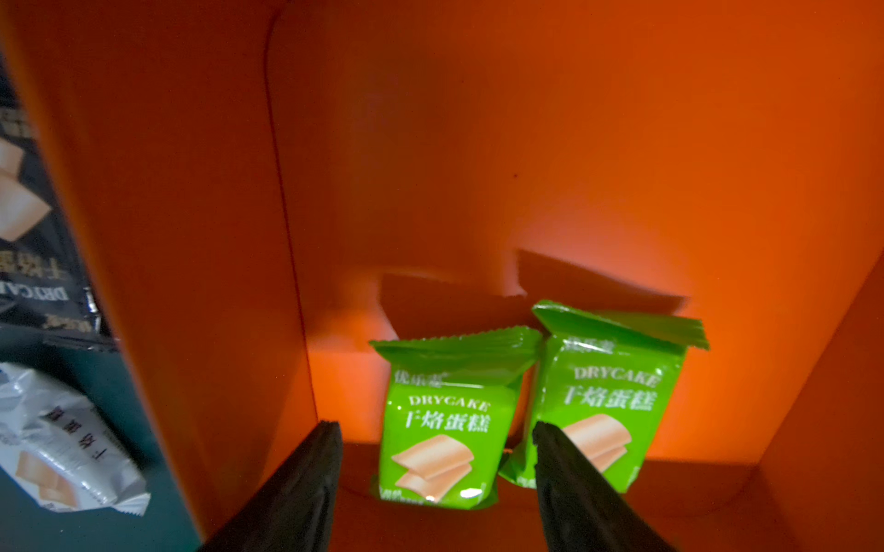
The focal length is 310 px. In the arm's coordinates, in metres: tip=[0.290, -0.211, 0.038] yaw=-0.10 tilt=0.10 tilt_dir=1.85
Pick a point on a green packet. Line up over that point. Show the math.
Green packet: pixel (456, 378)
Where the gripper would land: (440, 416)
Error right in the image: about 0.005 m
Error up in the image: about 0.015 m
Image right, in the arm's axes = (cos(yaw), sin(yaw)) = (cos(-0.10), sin(-0.10)) = (0.995, -0.100)
Image up, in the arm's axes = (-sin(yaw), cos(yaw)) = (0.100, 0.995)
Move = error right * image right + error up * image up = 0.005 * (0.995, -0.100) + 0.015 * (0.100, 0.995) = (0.006, 0.014) m
Goal = tip + move = (0.290, -0.211) + (0.006, 0.014) = (0.296, -0.197) m
Distance to move = sqrt(0.006^2 + 0.014^2) = 0.015 m
Lined up before the move (within 0.02 m)? 0.015 < 0.02, so yes
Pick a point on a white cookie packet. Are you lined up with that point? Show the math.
White cookie packet: pixel (72, 455)
Where the gripper would land: (440, 416)
Error right in the image: about -0.150 m
Error up in the image: about -0.028 m
Image right, in the arm's axes = (cos(yaw), sin(yaw)) = (cos(-0.10), sin(-0.10)) = (0.995, -0.100)
Image up, in the arm's axes = (-sin(yaw), cos(yaw)) = (0.100, 0.995)
Move = error right * image right + error up * image up = -0.150 * (0.995, -0.100) + (-0.028) * (0.100, 0.995) = (-0.152, -0.013) m
Goal = tip + move = (0.290, -0.211) + (-0.152, -0.013) = (0.138, -0.224) m
Distance to move = sqrt((-0.152)^2 + (-0.013)^2) = 0.153 m
Lined up (within 0.02 m)? 0.153 >= 0.02, so no
